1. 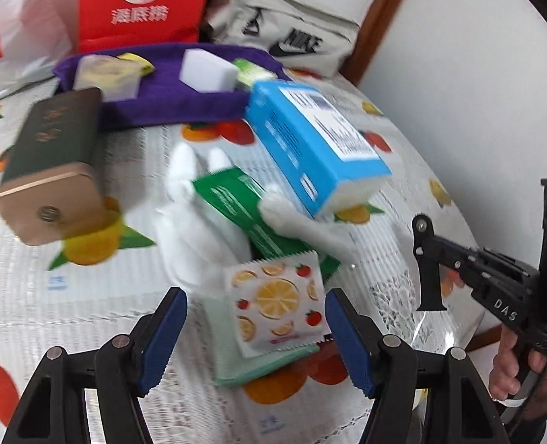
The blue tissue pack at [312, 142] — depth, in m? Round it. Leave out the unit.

0.20

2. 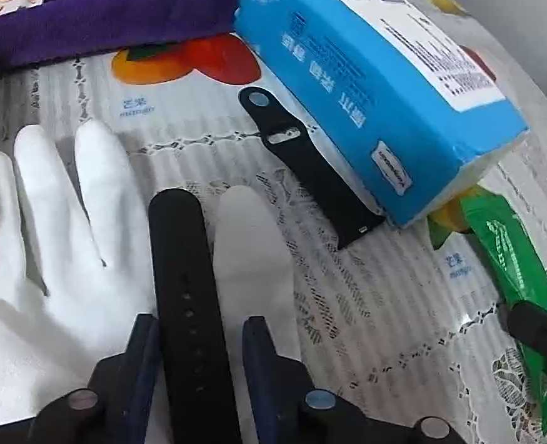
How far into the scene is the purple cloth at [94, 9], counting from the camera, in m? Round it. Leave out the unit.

0.16

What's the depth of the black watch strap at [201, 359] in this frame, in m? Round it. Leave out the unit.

0.11

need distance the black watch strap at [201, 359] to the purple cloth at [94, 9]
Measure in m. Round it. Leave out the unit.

0.17

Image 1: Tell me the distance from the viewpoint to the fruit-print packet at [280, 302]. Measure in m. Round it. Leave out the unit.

0.15

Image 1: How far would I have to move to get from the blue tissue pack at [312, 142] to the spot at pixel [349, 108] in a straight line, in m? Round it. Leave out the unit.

0.30

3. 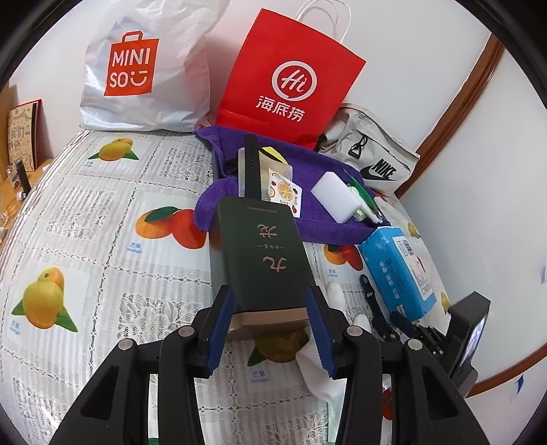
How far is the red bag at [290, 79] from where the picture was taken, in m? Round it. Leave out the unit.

0.30

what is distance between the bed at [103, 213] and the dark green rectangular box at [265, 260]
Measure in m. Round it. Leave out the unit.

0.19

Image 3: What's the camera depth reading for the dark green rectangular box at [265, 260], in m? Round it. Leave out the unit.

0.16

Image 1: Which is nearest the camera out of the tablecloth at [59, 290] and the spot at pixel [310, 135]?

tablecloth at [59, 290]

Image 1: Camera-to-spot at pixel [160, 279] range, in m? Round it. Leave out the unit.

0.15

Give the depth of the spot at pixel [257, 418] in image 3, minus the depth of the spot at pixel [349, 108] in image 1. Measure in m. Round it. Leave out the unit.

-0.30

